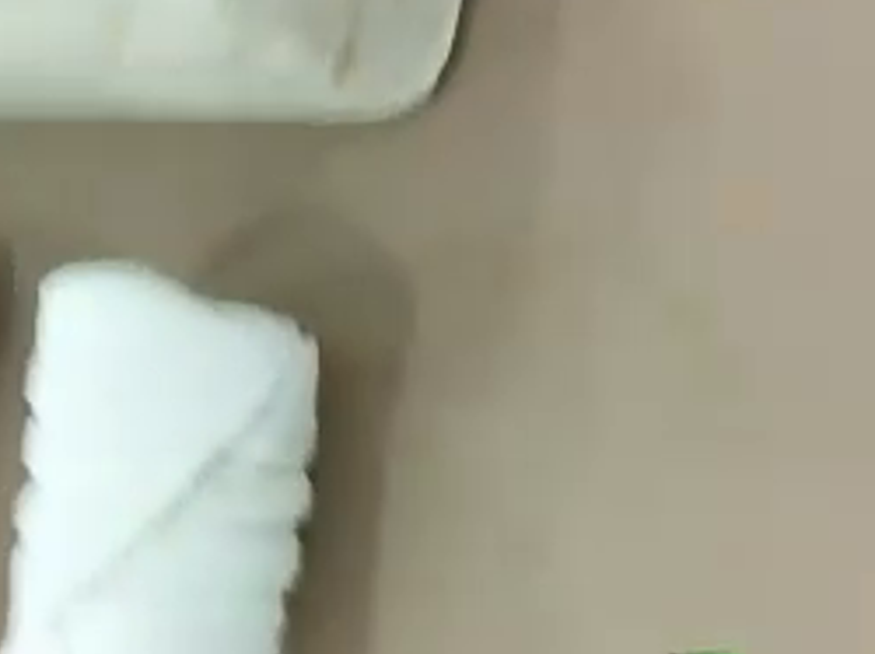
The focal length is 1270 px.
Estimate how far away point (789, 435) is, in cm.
32.2
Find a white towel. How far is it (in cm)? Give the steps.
Location: (145, 610)
Endpoints: (9, 620), (280, 647)
Apparent size = sqrt((280 - 9)**2 + (647 - 620)**2) = 272 px
Actual size ~ 7.9 cm
Distance = focal length * actual size / apparent size = 1270 * 7.9 / 272 = 36.9 cm
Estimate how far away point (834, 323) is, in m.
0.317
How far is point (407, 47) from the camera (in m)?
0.372
